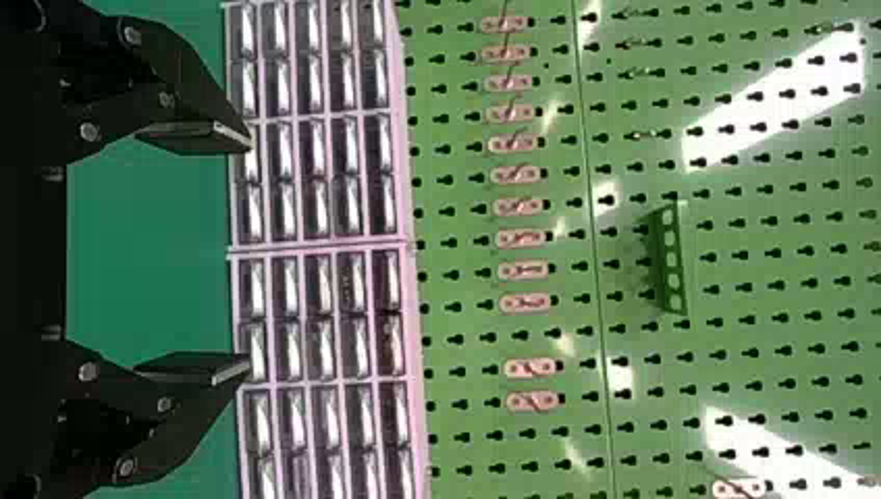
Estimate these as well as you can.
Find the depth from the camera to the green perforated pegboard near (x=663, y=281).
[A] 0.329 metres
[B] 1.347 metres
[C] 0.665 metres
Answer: [C] 0.665 metres
